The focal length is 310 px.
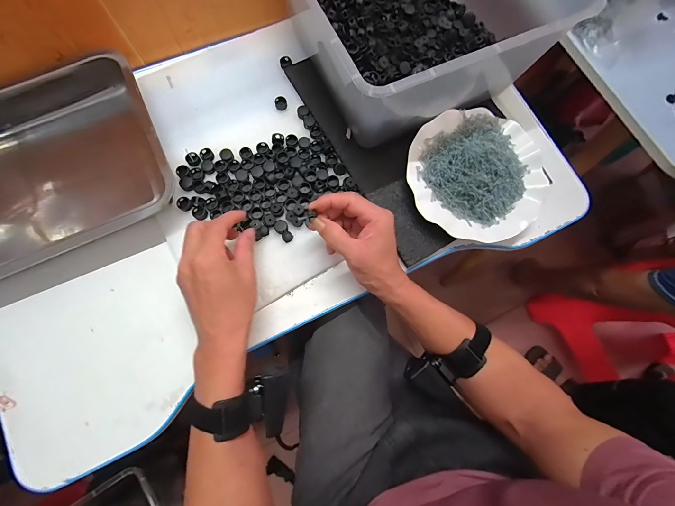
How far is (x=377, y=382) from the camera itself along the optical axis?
410 mm

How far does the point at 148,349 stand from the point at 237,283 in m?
0.168

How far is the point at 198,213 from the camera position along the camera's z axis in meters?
0.405

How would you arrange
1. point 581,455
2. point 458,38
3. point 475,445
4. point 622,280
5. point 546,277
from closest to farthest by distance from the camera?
point 581,455, point 475,445, point 458,38, point 622,280, point 546,277

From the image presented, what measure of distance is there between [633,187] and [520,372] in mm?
939

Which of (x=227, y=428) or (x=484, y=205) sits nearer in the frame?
(x=227, y=428)

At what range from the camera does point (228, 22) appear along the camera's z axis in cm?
46.1

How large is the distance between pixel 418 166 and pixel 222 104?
0.976 feet

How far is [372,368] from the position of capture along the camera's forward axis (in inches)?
16.17

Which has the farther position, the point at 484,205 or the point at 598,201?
the point at 598,201

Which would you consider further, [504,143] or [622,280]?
[622,280]

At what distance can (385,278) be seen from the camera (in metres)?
0.339

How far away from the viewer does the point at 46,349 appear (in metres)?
0.372

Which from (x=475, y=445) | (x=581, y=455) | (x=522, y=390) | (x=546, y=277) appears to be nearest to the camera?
(x=581, y=455)

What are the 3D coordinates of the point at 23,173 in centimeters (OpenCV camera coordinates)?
(-42.4, -10.7, 43.5)

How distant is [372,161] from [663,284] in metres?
0.590

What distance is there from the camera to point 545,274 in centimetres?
101.9

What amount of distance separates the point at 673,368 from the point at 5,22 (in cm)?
171.0

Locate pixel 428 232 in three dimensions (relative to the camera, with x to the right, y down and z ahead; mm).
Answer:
(120, -27, 401)

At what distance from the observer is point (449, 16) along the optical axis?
46.3 centimetres

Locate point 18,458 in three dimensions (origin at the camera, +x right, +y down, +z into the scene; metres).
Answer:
(-0.346, 0.224, 0.348)

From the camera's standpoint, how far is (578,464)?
276 millimetres

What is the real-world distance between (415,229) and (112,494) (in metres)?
0.752
